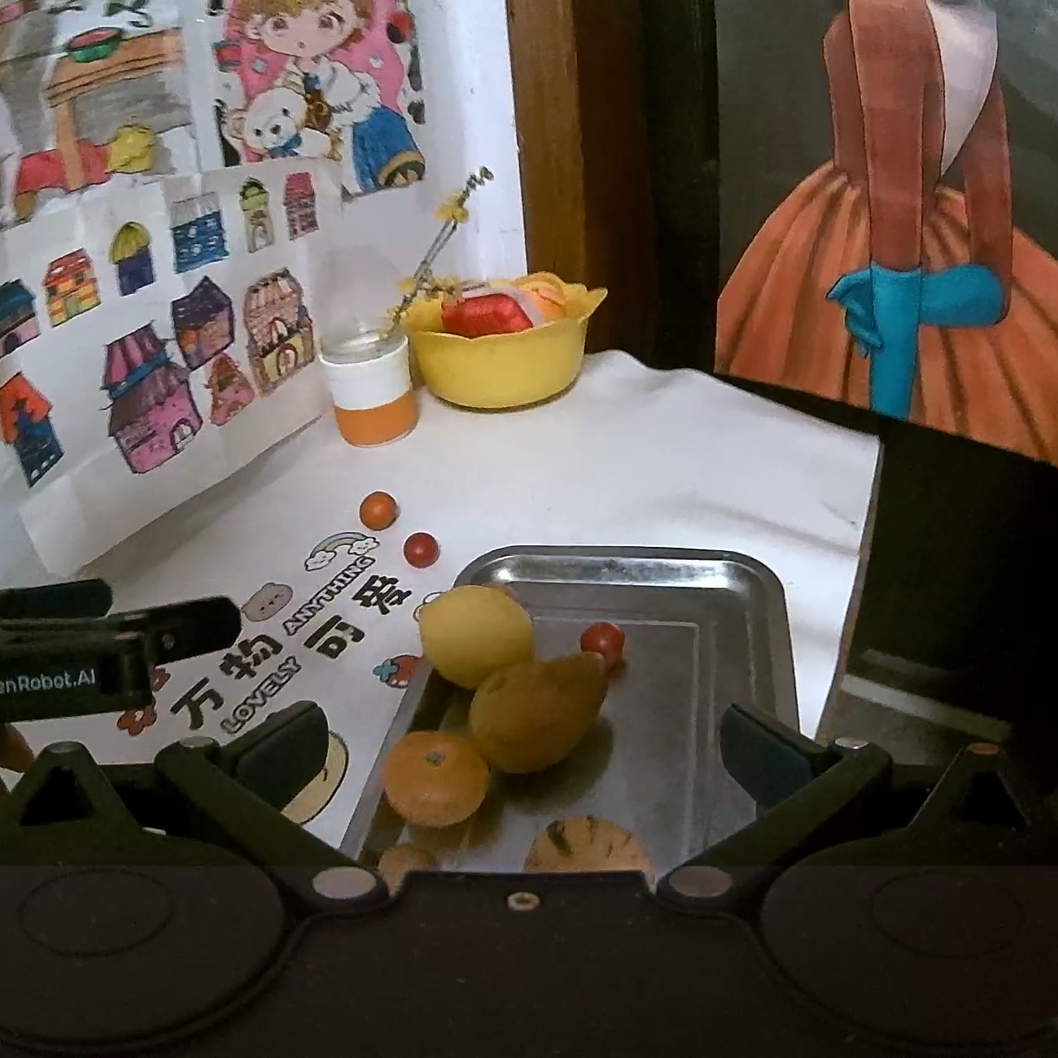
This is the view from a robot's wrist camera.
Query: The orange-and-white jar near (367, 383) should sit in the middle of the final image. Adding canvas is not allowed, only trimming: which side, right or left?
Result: Right.
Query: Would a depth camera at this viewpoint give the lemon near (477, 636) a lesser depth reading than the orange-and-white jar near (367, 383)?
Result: Yes.
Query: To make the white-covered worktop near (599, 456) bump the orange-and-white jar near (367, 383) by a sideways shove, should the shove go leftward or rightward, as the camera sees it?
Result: Leftward.
